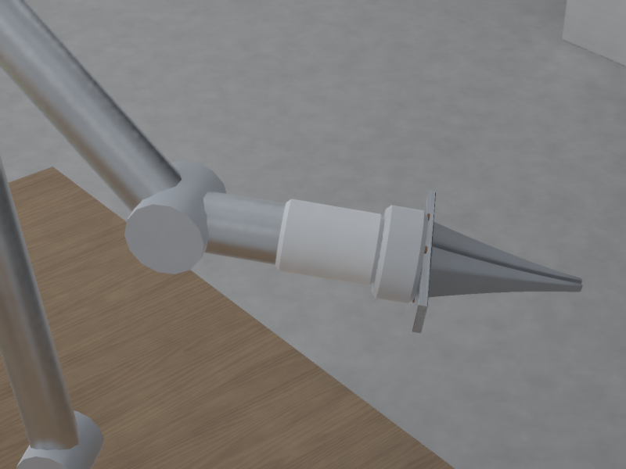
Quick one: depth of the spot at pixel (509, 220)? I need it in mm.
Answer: 2825 mm.
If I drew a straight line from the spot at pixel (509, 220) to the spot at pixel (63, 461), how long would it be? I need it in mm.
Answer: 1928 mm.
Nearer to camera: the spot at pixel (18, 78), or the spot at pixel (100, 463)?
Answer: The spot at pixel (18, 78).
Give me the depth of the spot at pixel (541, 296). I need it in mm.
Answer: 2587 mm.
